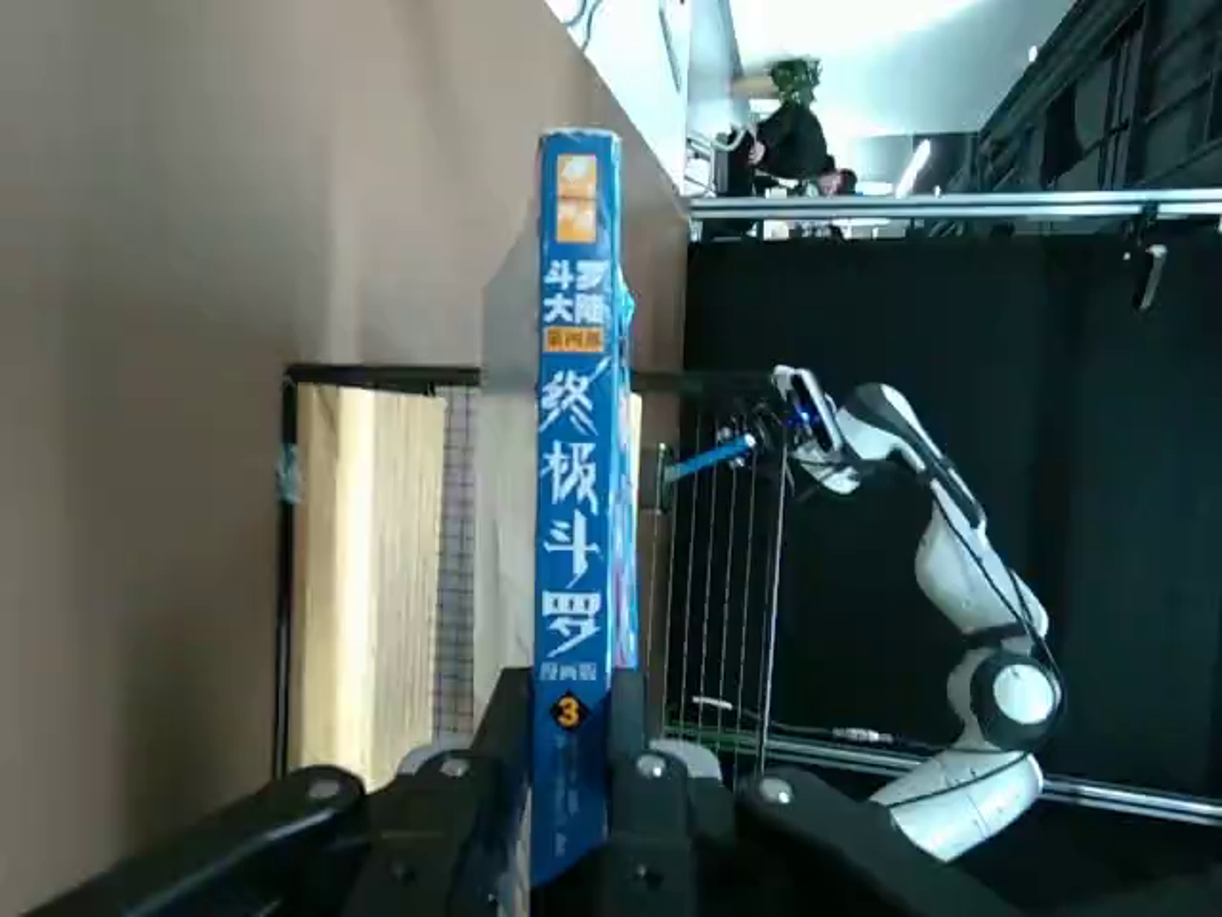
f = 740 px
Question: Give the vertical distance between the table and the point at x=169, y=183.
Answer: 0.0 centimeters

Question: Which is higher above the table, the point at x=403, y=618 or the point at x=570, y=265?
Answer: The point at x=570, y=265

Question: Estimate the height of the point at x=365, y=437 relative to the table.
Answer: 1.6 centimeters

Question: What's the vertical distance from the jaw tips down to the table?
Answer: 21.6 centimeters

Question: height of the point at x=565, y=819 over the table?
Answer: 22.2 centimeters

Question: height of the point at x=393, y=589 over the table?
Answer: 1.6 centimeters

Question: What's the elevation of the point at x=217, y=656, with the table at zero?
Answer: 0.0 centimeters

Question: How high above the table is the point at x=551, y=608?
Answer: 21.6 centimeters

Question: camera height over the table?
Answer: 25.9 centimeters

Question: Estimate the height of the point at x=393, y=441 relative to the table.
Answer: 1.6 centimeters

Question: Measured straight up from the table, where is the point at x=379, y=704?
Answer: 1.5 centimeters

